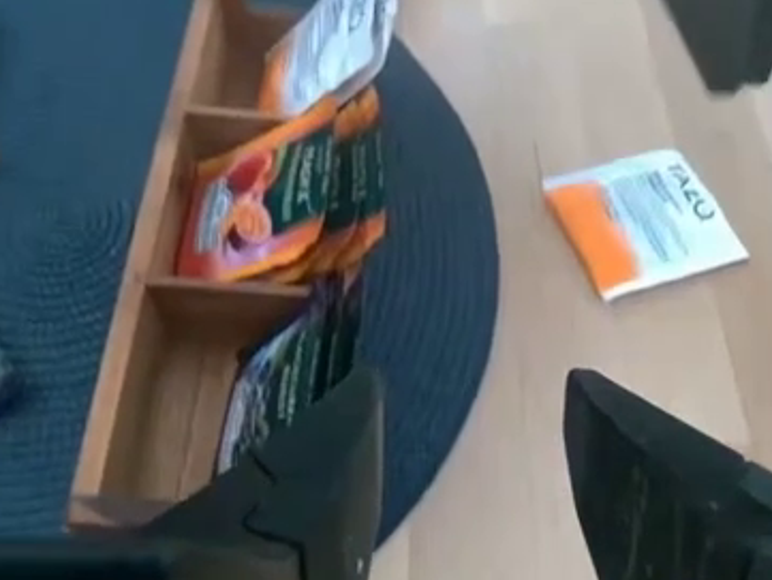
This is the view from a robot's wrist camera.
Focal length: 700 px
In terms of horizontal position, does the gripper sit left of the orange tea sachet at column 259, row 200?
No.

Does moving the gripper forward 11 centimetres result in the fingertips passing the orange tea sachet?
No.

